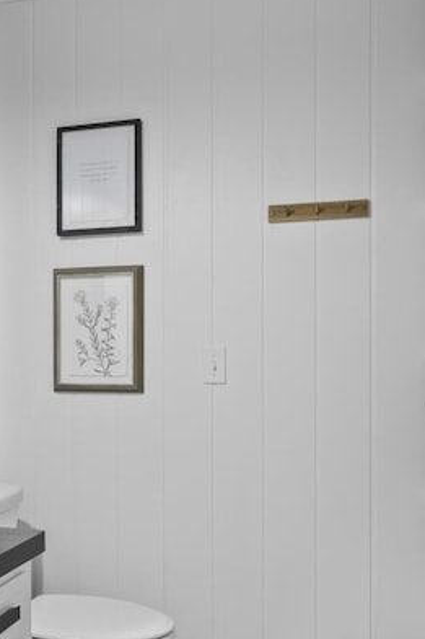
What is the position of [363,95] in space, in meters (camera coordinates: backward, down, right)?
(-2.59, -0.64, 0.43)

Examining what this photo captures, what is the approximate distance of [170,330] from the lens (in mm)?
2678

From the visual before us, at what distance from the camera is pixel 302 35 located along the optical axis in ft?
8.67

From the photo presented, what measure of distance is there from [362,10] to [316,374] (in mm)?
1064

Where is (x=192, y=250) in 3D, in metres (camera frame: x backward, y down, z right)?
(-2.67, -0.21, -0.07)

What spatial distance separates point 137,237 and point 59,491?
0.87 meters

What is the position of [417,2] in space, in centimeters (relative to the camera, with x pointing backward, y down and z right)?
(-257, -89, 57)

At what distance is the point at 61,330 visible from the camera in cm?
275

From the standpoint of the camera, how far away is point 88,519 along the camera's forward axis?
2.70 m

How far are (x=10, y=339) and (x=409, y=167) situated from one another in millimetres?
1349

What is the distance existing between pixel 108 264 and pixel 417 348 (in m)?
0.98

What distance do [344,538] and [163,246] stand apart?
1046 mm

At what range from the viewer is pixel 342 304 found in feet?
8.43

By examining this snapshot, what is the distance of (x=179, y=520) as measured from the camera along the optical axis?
104 inches

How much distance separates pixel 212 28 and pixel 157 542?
5.30 feet

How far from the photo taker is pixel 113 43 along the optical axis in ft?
9.10

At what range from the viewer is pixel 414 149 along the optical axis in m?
2.55

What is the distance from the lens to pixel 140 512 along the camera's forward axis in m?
2.66
